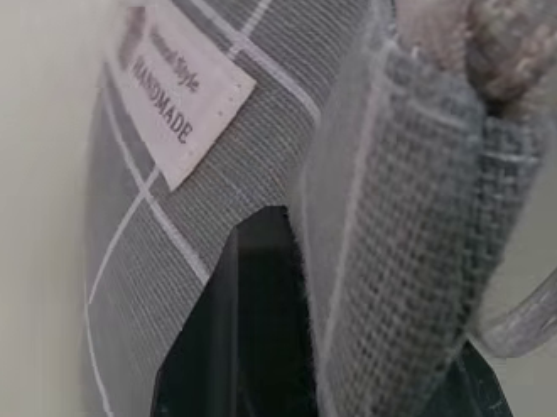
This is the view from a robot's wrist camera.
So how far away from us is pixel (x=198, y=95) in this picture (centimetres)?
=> ~12.0 cm.
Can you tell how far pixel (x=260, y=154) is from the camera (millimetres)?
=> ~102 mm.
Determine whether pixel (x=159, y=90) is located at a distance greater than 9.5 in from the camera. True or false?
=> False.
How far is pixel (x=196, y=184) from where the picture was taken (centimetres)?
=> ~11.4 cm.
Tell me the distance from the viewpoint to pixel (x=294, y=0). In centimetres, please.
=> ~10.2 cm.
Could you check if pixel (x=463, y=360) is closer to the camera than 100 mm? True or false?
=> True.
